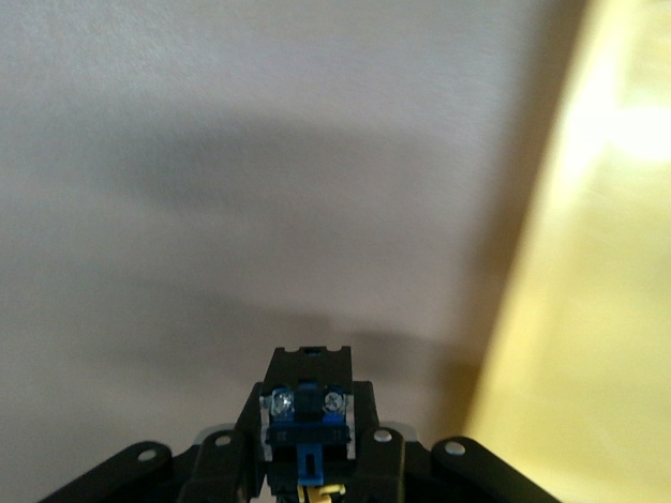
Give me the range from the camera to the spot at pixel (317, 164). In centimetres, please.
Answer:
17.1 centimetres
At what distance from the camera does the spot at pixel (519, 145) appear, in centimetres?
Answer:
15.8 centimetres
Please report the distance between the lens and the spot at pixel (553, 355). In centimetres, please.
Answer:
17.9 centimetres
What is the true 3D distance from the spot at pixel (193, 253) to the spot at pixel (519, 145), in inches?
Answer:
5.7 inches
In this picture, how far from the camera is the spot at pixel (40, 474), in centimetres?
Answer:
23.5 centimetres
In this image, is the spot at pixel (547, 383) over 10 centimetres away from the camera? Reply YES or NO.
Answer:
YES
